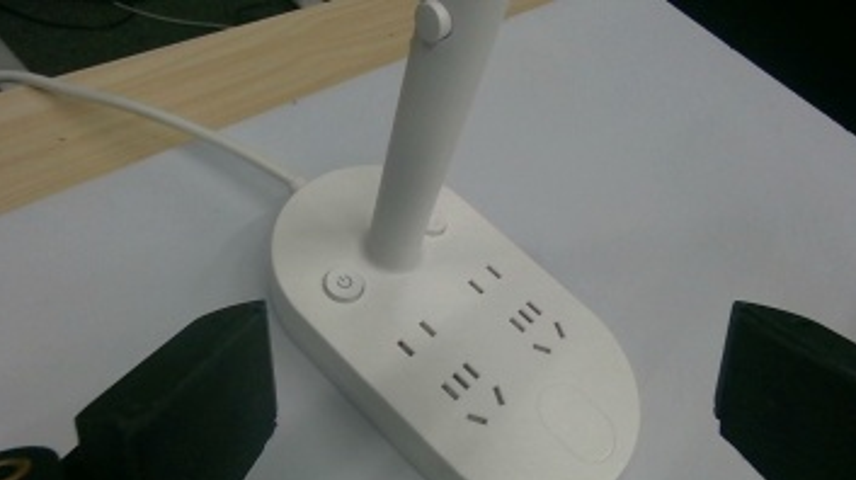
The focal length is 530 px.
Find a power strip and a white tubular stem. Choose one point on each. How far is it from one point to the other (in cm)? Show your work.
Power strip: pixel (461, 347), depth ~ 21.0 cm
White tubular stem: pixel (430, 115), depth ~ 15.6 cm
Difference in the image plane ~ 7.5 cm
Depth difference = 21.0 - 15.6 = 5.4 cm
Total distance = sqrt(difference in the image plane**2 + depth difference**2) = sqrt(7.5**2 + 5.4**2) = 9.2 cm
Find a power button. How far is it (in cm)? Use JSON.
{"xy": [345, 282], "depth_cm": 20.9}
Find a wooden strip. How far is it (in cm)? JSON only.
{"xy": [23, 141], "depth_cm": 26.6}
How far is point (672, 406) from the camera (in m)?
0.261
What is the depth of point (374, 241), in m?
0.210
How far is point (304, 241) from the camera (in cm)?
21.8
